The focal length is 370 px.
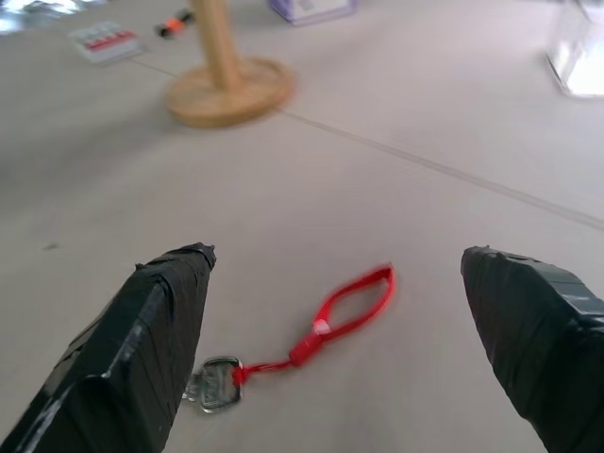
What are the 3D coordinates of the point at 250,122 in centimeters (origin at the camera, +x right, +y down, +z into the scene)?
(-4.0, -9.3, 33.2)

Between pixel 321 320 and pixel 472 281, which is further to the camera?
pixel 321 320

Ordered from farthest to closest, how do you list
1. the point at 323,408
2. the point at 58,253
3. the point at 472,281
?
the point at 58,253
the point at 323,408
the point at 472,281

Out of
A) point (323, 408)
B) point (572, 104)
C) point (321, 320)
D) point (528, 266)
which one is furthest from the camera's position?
point (572, 104)

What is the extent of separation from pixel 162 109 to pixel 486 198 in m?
0.30

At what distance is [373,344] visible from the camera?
0.17 metres

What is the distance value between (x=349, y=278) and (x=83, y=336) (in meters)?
0.15

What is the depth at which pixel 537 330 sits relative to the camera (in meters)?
0.07

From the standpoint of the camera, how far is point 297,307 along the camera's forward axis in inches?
7.52

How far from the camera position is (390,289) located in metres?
0.18

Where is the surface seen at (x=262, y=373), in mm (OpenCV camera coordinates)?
(-15, 66, 168)

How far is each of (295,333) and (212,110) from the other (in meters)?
0.23

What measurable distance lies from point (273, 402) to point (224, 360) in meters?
0.03

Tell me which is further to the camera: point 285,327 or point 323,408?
point 285,327

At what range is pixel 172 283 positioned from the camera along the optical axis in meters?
0.07

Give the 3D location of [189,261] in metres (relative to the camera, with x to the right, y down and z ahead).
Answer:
(-0.025, 0.008, 0.089)

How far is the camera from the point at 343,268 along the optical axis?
0.20 m

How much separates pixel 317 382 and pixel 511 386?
9.5cm

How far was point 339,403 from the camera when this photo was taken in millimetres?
146

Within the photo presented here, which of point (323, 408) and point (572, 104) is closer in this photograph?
point (323, 408)

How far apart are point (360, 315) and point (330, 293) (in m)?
0.02

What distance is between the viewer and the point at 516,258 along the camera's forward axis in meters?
0.08

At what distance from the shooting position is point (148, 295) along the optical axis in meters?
0.07
